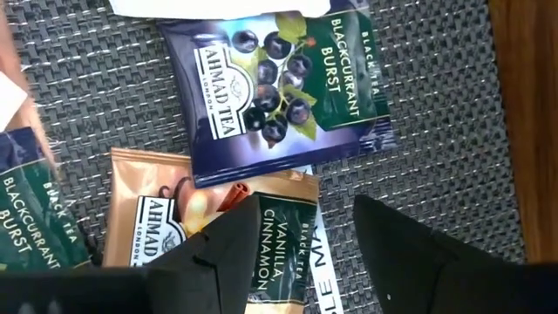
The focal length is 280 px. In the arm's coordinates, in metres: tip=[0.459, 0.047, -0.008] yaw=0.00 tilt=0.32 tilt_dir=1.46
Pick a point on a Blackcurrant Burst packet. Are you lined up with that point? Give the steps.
Blackcurrant Burst packet: pixel (279, 91)
Spot straight below the gripper: (311, 205)
Gap right in the image ≈ -0.013 m
Gap up in the image ≈ 0.042 m
Image right, in the arm's axes = (cos(yaw), sin(yaw)) = (cos(0.00), sin(0.00)) = (1.000, 0.000)
Image up, in the arm's axes = (-sin(yaw), cos(yaw)) = (0.000, 1.000)
Move = gap right * image right + gap up * image up = -0.013 * (1.000, 0.000) + 0.042 * (0.000, 1.000) = (-0.013, 0.042) m
Target = tip + move = (0.459, 0.047) + (-0.013, 0.042) = (0.446, 0.089) m
Distance to move = sqrt((-0.013)^2 + 0.042^2) = 0.044 m
Lined up (within 0.02 m)? 0.044 >= 0.02, so no
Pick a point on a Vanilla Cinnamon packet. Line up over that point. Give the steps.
Vanilla Cinnamon packet: pixel (279, 246)
Spot straight below the gripper: (311, 205)
Gap right in the image ≈ -0.013 m
Gap up in the image ≈ -0.013 m
Image right, in the arm's axes = (cos(yaw), sin(yaw)) = (cos(0.00), sin(0.00)) = (1.000, 0.000)
Image up, in the arm's axes = (-sin(yaw), cos(yaw)) = (0.000, 1.000)
Move = gap right * image right + gap up * image up = -0.013 * (1.000, 0.000) + (-0.013) * (0.000, 1.000) = (-0.013, -0.013) m
Target = tip + move = (0.459, 0.047) + (-0.013, -0.013) = (0.446, 0.034) m
Distance to move = sqrt((-0.013)^2 + (-0.013)^2) = 0.018 m
Lined up to begin with (within 0.02 m)? 0.018 < 0.02, so yes
